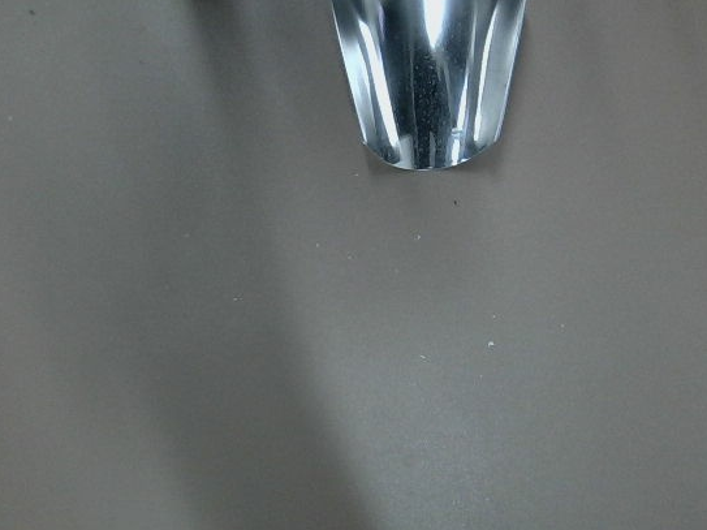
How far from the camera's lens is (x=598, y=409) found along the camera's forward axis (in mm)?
333

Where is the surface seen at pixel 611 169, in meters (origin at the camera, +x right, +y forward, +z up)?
(0.139, 0.323, 0.051)

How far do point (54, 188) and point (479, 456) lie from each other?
27.8 cm

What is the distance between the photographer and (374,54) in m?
0.298

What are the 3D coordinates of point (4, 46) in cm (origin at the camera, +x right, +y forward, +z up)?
(-19.1, 32.4, 12.0)

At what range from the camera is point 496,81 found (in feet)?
0.979

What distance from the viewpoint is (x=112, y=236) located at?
332mm

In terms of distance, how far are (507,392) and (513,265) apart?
7.0 cm

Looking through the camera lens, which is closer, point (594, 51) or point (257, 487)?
point (594, 51)

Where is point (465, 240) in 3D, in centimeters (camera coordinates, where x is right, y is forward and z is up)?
(6.1, 32.8, 1.4)

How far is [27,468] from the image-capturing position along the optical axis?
0.343 metres

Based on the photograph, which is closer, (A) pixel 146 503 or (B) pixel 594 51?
(B) pixel 594 51

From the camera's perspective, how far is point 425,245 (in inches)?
12.94

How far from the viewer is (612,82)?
12.58 inches

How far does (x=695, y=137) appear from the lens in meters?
0.321

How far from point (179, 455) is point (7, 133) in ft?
0.664

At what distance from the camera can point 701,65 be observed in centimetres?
31.8

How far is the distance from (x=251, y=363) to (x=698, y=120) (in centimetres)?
27.5

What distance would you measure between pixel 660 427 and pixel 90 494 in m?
0.320

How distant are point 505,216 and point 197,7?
7.95 inches
